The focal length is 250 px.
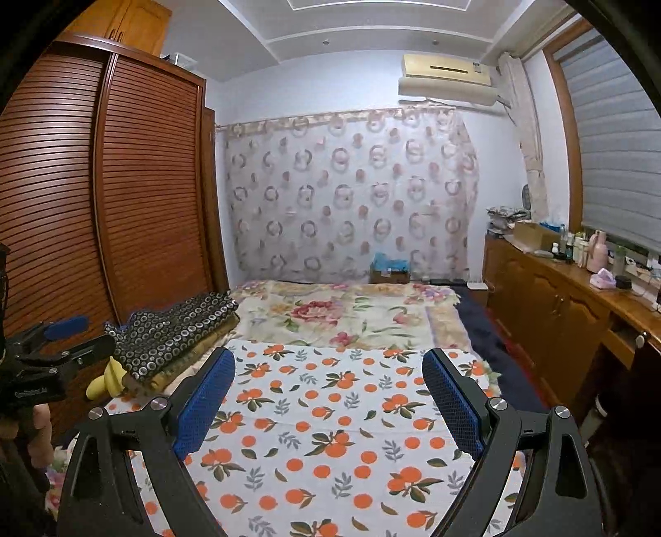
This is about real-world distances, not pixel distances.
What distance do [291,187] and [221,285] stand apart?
1083 mm

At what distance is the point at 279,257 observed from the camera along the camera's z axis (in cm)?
235.1

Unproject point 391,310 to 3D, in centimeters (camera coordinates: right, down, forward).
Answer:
(32.1, 14.1, 129.0)

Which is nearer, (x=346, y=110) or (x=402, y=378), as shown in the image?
(x=402, y=378)

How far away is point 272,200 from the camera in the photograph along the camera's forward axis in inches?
86.27

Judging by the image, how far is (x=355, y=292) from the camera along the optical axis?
4.988 ft

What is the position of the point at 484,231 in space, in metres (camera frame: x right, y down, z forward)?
(1.381, -0.452, 1.945)

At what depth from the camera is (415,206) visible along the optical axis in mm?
2010

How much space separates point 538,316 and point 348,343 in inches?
47.86

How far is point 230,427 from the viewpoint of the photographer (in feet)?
1.077

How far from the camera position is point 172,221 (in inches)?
42.95

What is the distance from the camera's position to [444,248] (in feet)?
6.721

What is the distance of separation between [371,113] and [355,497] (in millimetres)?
2337

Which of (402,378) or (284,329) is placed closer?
(402,378)

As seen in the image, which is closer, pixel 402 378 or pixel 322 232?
pixel 402 378

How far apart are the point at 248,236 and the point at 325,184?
875 mm

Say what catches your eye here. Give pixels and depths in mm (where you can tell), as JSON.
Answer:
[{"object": "wooden cabinet", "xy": [550, 298]}, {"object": "floral blanket", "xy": [343, 314], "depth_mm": 1271}, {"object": "patterned curtain", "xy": [351, 194], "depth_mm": 2079}]

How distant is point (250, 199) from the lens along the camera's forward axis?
221.7 cm
